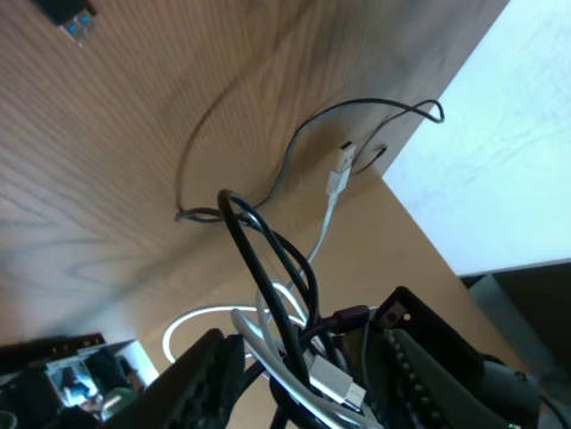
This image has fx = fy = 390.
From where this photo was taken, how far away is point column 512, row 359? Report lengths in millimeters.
1027 mm.
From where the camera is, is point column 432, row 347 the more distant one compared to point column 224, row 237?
No.
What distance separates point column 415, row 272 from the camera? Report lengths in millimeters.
1077 mm.
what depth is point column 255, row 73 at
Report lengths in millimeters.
272 mm.
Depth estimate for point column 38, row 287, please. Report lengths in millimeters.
374 mm.
